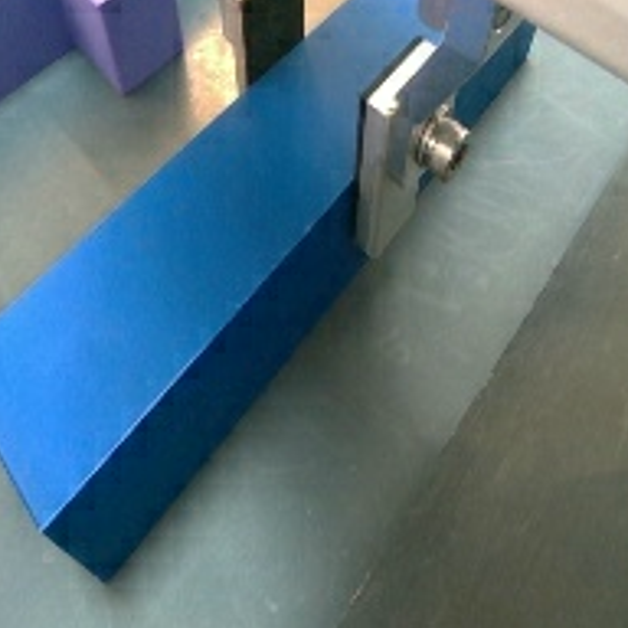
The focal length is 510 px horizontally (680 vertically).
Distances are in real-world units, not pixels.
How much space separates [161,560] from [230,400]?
0.033 metres

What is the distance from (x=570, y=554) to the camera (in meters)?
0.092

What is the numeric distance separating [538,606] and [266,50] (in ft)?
0.430

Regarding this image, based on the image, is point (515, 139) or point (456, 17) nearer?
point (456, 17)

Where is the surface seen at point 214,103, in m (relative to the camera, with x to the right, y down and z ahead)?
(-0.037, -0.059, 0.184)

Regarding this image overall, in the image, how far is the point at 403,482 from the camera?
13.3 centimetres

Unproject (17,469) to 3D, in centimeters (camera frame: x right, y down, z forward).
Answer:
(-6.1, 2.4, 10.3)

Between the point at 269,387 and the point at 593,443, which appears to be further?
the point at 269,387

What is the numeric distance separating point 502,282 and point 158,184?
10.3cm

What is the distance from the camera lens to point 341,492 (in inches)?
5.19

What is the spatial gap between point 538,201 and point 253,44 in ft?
0.329

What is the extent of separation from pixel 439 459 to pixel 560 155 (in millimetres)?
98

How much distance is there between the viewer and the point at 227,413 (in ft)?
0.444

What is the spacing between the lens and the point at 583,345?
121mm

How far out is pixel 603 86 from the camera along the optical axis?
19.3cm

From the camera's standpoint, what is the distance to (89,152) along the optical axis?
17.3 centimetres

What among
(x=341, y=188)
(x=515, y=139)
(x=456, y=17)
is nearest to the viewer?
(x=456, y=17)

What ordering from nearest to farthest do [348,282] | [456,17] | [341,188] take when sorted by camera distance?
1. [456,17]
2. [341,188]
3. [348,282]

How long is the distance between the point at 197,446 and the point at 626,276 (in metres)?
0.112

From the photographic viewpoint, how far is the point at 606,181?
17.4 centimetres

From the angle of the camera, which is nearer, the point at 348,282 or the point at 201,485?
the point at 201,485

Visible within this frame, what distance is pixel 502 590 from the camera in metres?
0.095

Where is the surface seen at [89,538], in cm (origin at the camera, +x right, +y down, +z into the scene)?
(-5.0, 3.7, 11.3)
